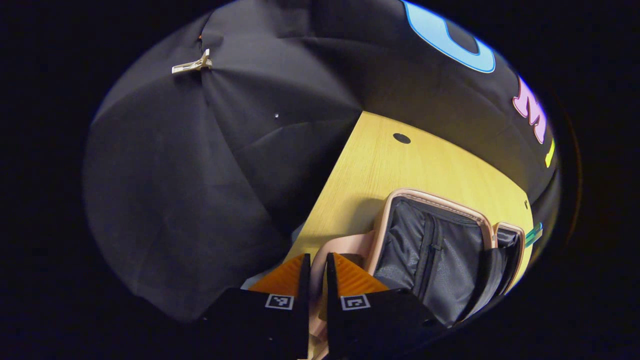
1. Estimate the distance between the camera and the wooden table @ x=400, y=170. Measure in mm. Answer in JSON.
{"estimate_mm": 337}
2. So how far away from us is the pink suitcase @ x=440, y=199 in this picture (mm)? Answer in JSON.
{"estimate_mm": 182}
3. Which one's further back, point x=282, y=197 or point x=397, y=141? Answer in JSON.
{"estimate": "point x=282, y=197"}
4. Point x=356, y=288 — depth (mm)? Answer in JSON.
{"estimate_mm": 79}
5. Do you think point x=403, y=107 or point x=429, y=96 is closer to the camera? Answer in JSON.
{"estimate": "point x=429, y=96"}
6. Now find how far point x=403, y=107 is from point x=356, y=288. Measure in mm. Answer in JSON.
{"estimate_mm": 559}
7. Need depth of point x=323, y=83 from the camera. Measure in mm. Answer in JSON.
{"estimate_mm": 410}
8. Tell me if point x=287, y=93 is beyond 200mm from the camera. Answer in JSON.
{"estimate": true}
